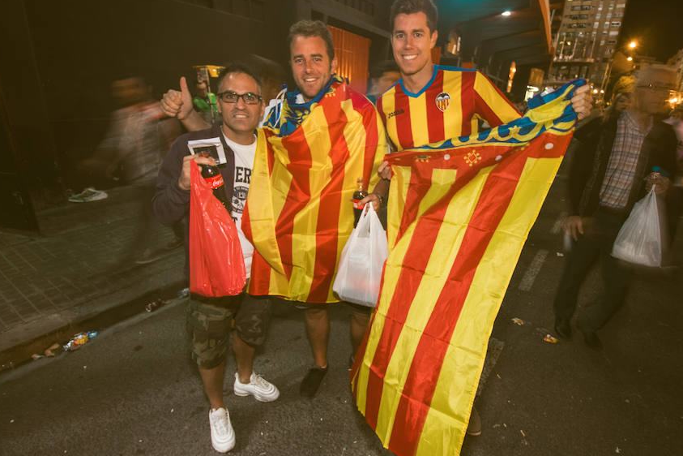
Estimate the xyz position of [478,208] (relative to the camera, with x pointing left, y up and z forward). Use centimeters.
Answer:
(-75, 11, 195)

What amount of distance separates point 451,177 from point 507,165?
30 cm

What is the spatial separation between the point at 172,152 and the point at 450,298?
179 cm

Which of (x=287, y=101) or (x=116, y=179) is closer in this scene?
(x=287, y=101)

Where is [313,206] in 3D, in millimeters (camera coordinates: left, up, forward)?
(183, 142, 2352)

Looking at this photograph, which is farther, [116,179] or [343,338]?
[116,179]

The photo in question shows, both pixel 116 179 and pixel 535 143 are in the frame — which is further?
pixel 116 179

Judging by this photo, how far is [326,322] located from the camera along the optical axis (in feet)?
9.24

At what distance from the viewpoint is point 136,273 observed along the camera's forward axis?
14.9ft

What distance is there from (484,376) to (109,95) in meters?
8.49

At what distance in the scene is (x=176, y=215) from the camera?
2094 mm

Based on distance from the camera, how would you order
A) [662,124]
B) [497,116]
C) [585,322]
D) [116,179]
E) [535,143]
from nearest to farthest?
[535,143] < [497,116] < [662,124] < [585,322] < [116,179]

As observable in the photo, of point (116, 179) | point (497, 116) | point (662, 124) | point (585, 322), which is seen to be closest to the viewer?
point (497, 116)

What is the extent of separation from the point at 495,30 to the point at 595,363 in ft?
83.2

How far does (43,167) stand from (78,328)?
4931mm

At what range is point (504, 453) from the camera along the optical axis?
7.57 feet

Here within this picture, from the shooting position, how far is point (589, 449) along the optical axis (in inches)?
92.2

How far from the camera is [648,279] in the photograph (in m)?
4.81

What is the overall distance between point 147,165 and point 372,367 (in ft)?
22.6

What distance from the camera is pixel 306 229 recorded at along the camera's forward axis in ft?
7.79

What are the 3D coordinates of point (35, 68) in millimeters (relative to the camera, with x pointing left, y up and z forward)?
(5430, 2822, 6286)

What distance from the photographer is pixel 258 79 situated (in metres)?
2.20

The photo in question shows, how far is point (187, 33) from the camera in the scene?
8323 millimetres
